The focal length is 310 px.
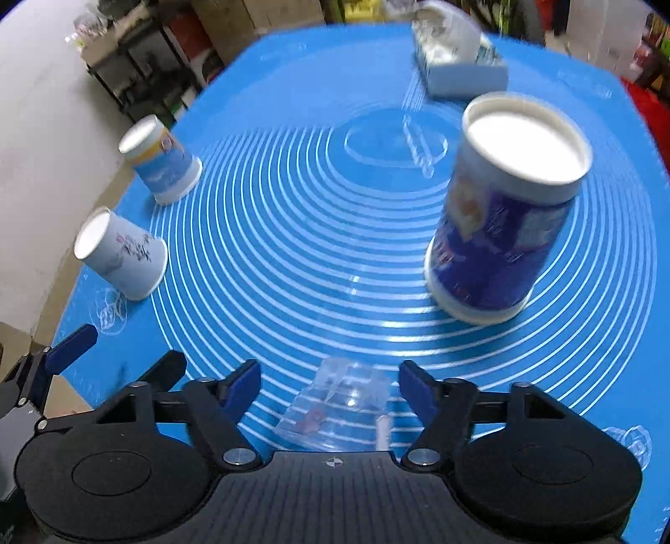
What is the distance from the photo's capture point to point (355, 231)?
0.233 metres

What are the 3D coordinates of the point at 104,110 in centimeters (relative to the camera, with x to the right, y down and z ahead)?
(-91.3, -73.2, 83.7)

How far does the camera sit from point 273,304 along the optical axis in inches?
8.88

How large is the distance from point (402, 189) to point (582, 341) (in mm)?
180

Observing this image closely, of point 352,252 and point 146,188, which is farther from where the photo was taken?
point 146,188

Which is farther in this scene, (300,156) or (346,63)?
(346,63)

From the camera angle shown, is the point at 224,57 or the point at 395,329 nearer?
the point at 395,329

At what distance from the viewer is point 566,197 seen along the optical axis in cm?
8.8

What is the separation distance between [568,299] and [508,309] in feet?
0.210

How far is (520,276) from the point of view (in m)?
0.132

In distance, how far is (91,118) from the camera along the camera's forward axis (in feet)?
2.647

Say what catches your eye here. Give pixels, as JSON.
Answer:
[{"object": "clear plastic cup", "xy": [339, 410]}]

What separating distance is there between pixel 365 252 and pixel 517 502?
198 millimetres

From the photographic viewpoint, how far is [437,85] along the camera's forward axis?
0.255 metres

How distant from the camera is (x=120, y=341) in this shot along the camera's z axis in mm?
249

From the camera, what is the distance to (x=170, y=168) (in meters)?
0.264

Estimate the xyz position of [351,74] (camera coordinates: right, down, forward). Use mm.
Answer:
(23, -277, 325)

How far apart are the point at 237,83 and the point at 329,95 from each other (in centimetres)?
17.9
